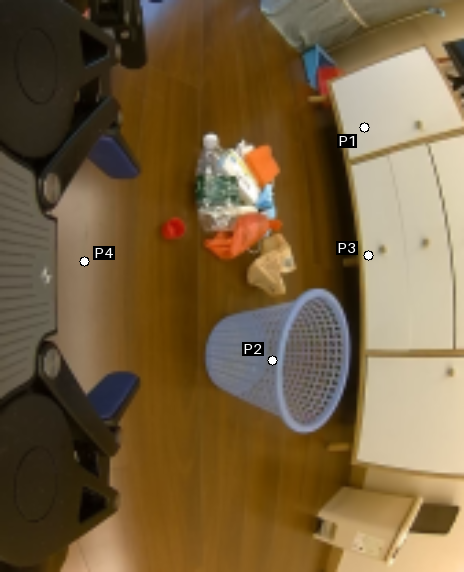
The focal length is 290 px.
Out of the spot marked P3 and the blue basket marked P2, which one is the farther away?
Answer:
The spot marked P3 is more distant.
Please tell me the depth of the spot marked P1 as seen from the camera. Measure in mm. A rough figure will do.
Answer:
I'd say 798 mm.
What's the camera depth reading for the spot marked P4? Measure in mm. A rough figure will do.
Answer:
Roughly 387 mm from the viewpoint.
